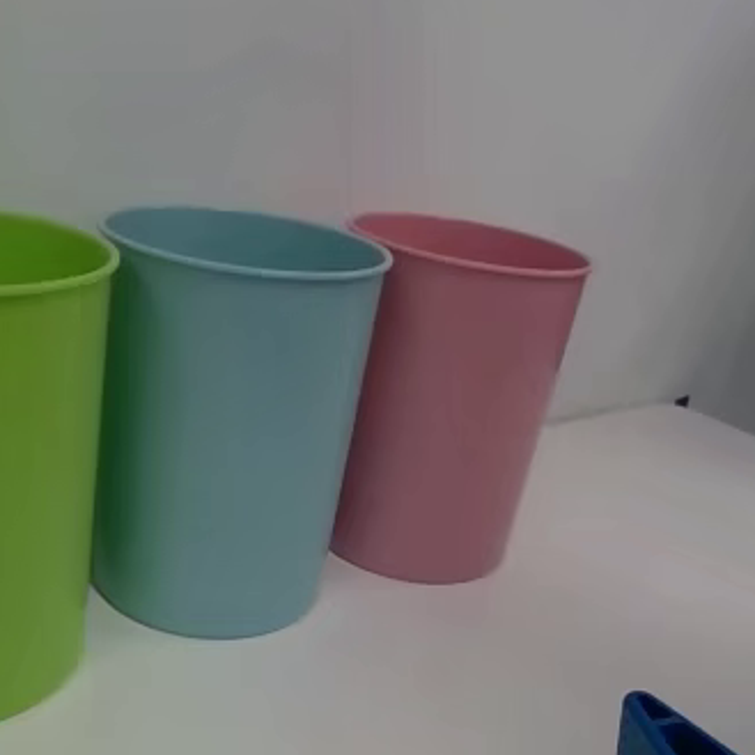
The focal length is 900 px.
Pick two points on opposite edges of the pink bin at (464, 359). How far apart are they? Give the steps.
Real size ≈ 25.8 cm
Edge pixels: (450, 581), (471, 223)
Apparent size = sqrt((471 - 450)^2 + (581 - 223)^2) = 359 px
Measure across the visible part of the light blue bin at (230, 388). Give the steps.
Real size ≈ 26.8 cm
Edge pixels: (234, 637), (247, 213)
Apparent size = sqrt((247 - 234)^2 + (637 - 213)^2) = 424 px
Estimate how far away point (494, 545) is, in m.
0.635
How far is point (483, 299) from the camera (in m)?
0.538
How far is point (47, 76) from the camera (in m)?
0.506
